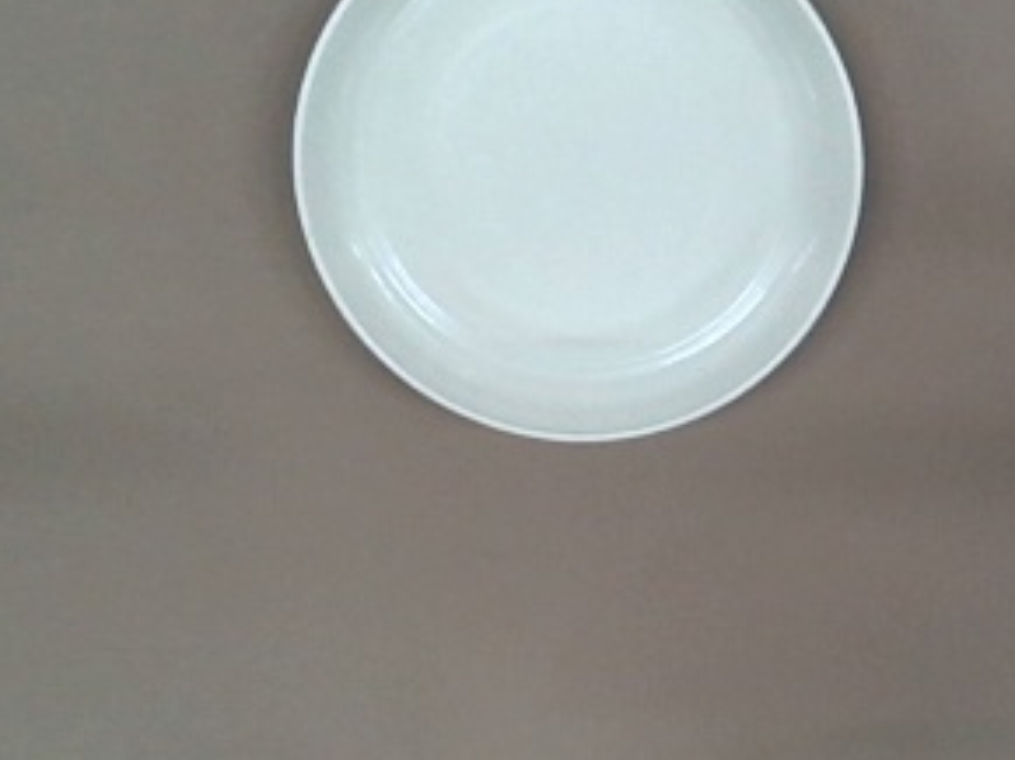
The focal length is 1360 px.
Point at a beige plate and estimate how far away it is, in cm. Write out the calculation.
Location: (579, 159)
Opposite edges: (295, 162), (862, 162)
Size in pixels = 862 − 295 = 567 px
Physical size ≈ 19.7 cm
Depth = focal length × physical size ÷ size in pixels = 1360 × 19.7 ÷ 567 = 47.3 cm
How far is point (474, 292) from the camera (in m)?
0.505
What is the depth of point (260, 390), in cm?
52.1
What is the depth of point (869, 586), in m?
0.569
